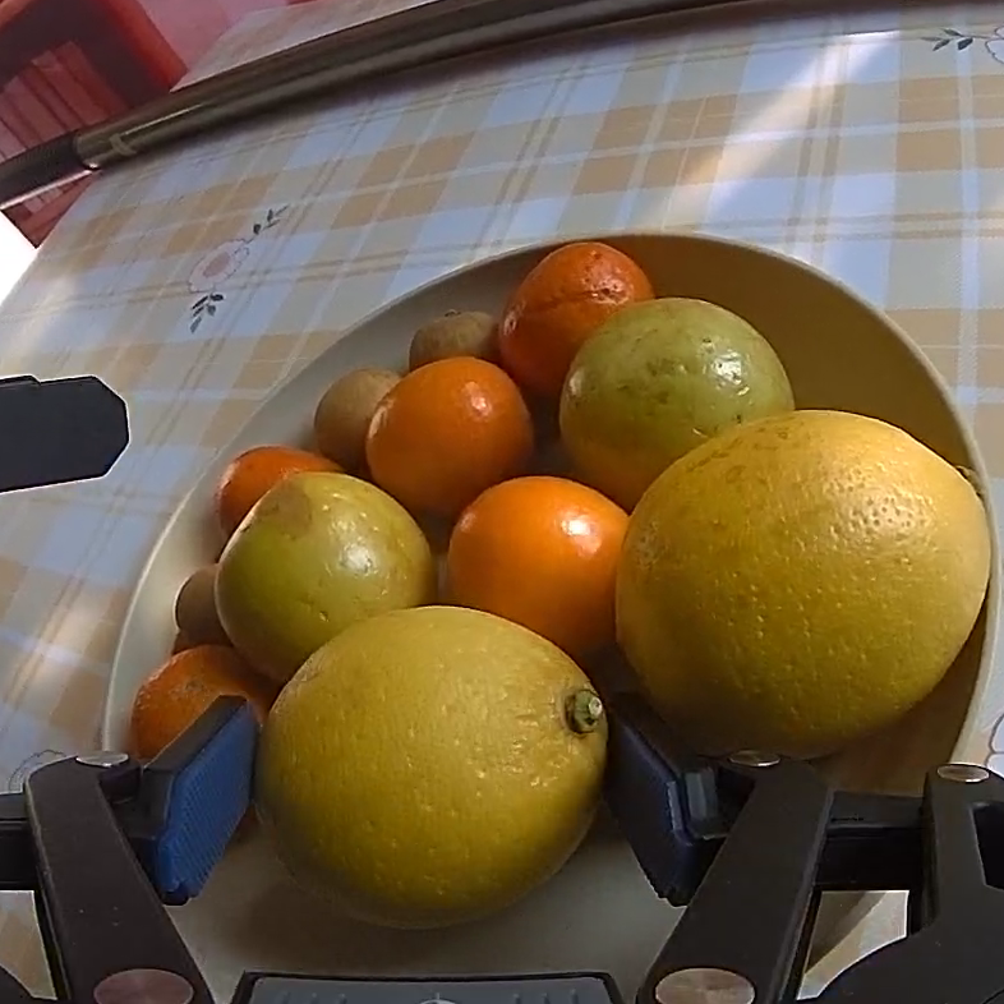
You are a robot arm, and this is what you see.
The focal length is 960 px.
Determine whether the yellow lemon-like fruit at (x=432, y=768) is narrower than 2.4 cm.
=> Nope.
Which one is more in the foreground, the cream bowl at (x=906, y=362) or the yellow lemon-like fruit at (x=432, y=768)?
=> The yellow lemon-like fruit.
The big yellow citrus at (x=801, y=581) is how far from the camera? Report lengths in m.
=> 0.130 m.
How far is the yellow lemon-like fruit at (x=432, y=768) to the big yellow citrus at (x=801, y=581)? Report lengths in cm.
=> 5.9 cm.
